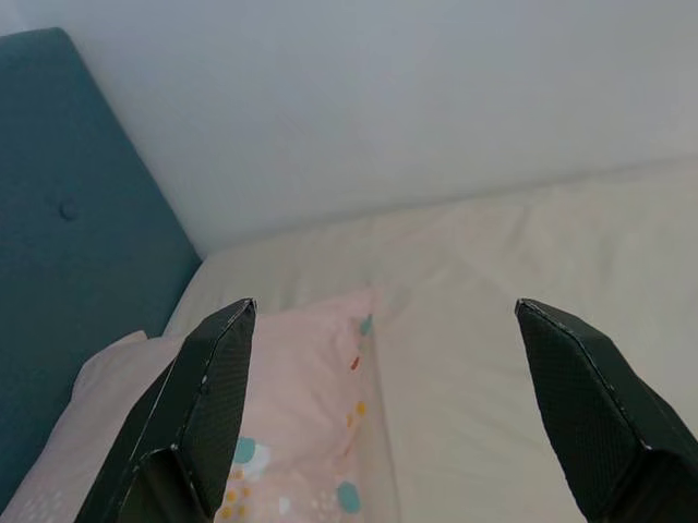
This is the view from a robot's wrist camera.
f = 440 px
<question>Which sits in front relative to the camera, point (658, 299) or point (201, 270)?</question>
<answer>point (658, 299)</answer>
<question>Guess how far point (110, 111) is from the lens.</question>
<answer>28.8 inches</answer>
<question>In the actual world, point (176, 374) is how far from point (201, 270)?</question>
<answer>30.4 inches</answer>
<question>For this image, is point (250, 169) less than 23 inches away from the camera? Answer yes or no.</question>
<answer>no</answer>
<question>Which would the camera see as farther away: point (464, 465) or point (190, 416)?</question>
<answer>point (464, 465)</answer>
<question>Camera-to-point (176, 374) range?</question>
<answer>3.1 inches</answer>
